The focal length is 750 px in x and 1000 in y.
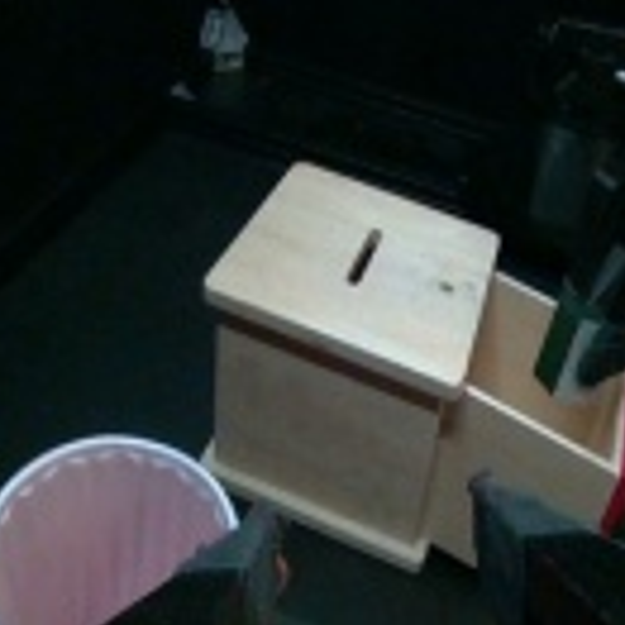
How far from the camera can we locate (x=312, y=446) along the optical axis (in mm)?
441

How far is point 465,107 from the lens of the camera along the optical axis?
35.35 inches

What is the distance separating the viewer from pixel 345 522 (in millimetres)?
452

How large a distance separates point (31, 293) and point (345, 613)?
1.058 ft

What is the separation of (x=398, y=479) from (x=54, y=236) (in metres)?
0.36

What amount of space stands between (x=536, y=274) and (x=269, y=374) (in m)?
0.36

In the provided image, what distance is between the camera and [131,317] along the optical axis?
0.58 m

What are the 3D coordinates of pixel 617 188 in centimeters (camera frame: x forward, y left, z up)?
(35.1, -14.5, 4.4)

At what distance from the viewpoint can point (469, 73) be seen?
88.2 cm

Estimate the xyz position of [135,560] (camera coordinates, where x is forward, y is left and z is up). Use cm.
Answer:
(33.1, 7.8, -8.3)

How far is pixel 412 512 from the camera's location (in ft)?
1.42

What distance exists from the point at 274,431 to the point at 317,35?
569mm

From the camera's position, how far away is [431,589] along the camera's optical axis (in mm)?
437

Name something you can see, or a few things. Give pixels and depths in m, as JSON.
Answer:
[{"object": "pink cup", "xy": [97, 551], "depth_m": 0.323}]

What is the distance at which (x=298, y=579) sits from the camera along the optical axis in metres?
0.43
